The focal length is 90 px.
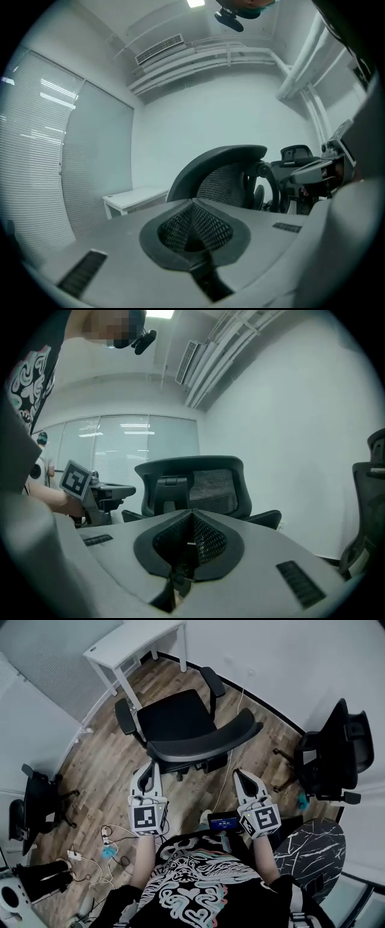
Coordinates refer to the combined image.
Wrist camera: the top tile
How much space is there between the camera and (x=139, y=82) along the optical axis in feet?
4.512

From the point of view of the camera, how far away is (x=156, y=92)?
6.236 ft

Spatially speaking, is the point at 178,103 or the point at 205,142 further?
the point at 178,103

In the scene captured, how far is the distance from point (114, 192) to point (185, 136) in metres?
1.450

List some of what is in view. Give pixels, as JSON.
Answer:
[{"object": "vent", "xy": [159, 50]}]

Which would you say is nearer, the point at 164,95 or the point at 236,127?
the point at 236,127

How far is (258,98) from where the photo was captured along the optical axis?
119.7 cm

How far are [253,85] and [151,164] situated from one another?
2.413 metres

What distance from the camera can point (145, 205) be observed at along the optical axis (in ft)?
4.513

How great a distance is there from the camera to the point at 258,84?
1216 millimetres

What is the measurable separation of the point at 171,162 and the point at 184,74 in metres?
1.653

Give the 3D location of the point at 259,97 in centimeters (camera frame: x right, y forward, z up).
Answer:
(115.8, 119.2, 96.2)

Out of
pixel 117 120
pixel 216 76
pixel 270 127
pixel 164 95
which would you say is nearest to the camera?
pixel 270 127

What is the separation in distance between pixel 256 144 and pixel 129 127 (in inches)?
86.12

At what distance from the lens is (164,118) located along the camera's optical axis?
167.8 centimetres

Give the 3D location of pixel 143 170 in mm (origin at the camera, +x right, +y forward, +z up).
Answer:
(-957, 1655, -342)

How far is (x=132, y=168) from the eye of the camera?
147.9cm

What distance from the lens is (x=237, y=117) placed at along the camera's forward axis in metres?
1.272
